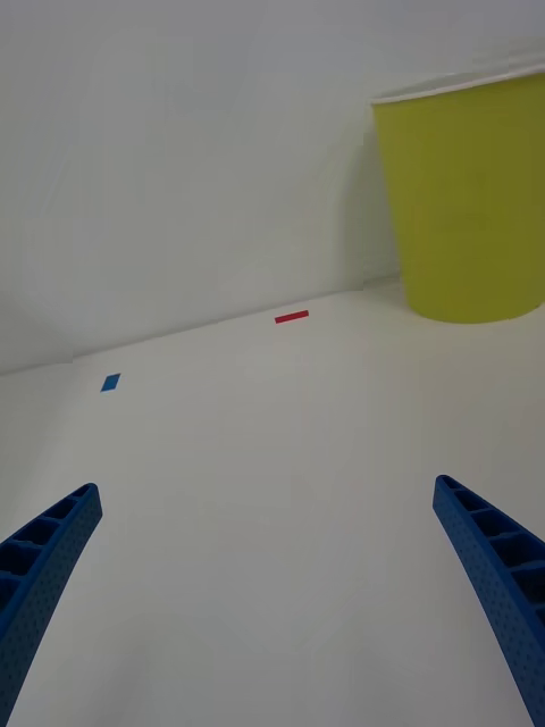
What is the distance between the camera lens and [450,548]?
26.8cm

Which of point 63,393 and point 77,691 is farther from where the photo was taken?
point 63,393

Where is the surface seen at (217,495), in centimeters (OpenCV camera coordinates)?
(-4.3, 10.3, 35.4)

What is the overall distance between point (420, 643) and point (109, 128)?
0.557 metres

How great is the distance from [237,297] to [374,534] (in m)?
0.410

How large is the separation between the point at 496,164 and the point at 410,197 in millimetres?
82

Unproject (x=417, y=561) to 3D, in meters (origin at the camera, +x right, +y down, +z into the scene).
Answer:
(0.088, 0.117, 0.266)

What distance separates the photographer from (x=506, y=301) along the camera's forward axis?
46.4cm

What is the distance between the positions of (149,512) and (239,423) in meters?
0.118

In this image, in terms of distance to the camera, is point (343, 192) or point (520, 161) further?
point (343, 192)

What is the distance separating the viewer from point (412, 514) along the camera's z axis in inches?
11.69

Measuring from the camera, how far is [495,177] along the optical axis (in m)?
0.392

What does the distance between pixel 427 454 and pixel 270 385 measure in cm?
18.6

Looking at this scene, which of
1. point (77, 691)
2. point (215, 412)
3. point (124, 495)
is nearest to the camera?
point (77, 691)

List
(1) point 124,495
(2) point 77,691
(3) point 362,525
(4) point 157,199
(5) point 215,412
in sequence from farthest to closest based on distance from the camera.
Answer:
(4) point 157,199, (5) point 215,412, (1) point 124,495, (3) point 362,525, (2) point 77,691

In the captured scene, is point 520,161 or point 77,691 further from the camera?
point 520,161

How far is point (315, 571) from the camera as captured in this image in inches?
10.83

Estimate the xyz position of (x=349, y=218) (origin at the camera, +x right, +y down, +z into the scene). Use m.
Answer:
(0.102, -0.191, 0.579)

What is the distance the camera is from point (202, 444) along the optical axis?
1.363 ft

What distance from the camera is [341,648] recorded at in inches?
9.15

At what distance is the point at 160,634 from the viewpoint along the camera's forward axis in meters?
0.261

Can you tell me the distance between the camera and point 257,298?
0.629 meters

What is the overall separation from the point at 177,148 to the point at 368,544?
0.468 meters
